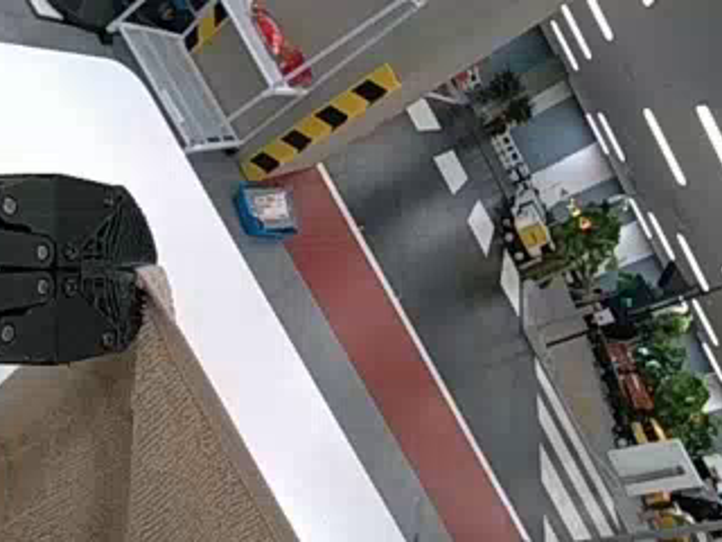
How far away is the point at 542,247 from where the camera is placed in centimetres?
862.0

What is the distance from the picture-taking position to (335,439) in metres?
0.56

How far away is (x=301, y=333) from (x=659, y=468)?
6.54m

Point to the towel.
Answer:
(192, 450)

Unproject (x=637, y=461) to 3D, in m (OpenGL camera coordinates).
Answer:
(3.654, -2.536, -6.773)

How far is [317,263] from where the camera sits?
246.9cm

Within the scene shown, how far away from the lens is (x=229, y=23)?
6.615 feet

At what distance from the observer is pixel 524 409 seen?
485.8 cm

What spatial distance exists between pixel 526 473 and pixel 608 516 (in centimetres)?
263.9

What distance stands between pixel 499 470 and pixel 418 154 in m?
3.62

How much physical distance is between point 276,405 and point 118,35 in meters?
1.91

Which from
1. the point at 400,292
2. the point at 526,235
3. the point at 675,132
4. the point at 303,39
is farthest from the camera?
the point at 526,235

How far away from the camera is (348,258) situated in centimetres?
283.8

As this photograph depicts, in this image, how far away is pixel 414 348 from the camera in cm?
310.9

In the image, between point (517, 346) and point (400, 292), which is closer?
point (400, 292)

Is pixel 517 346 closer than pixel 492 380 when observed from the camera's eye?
No

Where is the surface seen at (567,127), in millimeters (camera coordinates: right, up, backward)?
(5764, 4034, -14167)

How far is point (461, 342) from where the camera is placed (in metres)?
4.04
